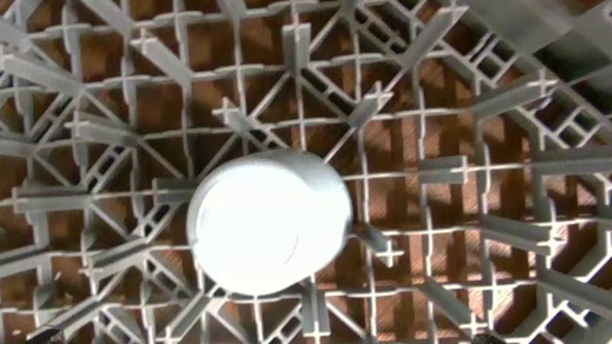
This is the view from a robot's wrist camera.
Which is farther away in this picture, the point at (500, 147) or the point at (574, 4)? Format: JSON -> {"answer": "point at (500, 147)"}
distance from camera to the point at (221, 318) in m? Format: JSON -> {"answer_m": 0.296}
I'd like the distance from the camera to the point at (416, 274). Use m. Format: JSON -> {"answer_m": 0.310}
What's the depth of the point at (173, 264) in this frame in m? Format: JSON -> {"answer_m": 0.297}
